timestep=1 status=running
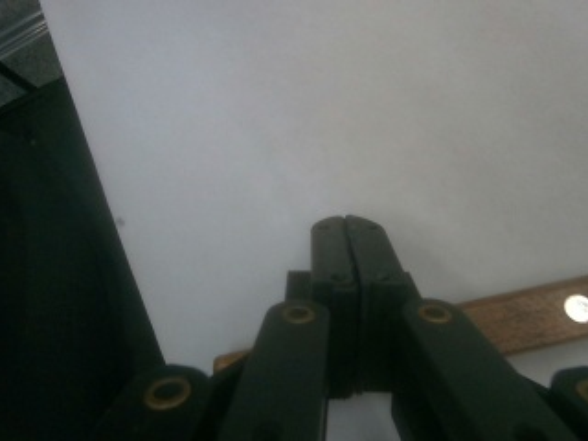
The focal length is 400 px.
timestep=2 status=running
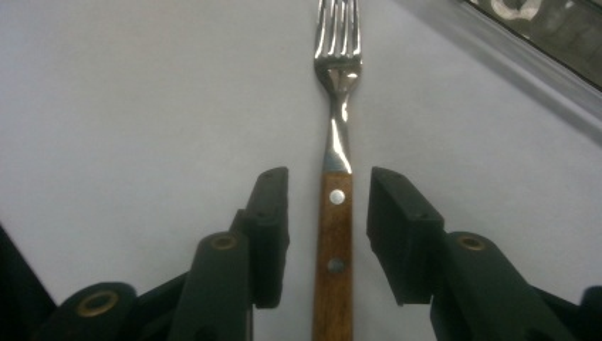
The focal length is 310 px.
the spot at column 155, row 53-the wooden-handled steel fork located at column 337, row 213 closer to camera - the wooden-handled steel fork located at column 337, row 213
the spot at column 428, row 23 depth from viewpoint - 167 millimetres
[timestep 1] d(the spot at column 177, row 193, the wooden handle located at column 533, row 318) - 105 millimetres
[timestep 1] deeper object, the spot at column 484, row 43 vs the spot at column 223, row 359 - the spot at column 484, row 43
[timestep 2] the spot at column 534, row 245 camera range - 132 millimetres
